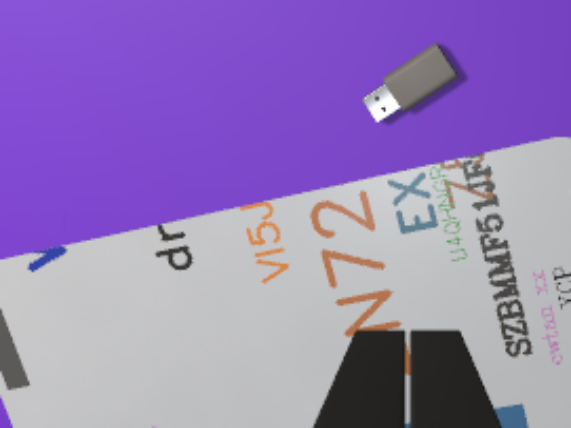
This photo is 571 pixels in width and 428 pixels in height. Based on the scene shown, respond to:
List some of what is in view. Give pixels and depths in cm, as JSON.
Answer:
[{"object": "plug", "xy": [411, 83], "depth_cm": 32.4}]

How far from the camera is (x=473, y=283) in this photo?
35.0 centimetres

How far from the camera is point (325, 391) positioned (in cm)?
38.2

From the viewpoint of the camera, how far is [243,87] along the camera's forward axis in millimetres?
350

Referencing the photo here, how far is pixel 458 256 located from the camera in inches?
13.69

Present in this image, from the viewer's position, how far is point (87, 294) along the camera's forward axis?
1.301ft
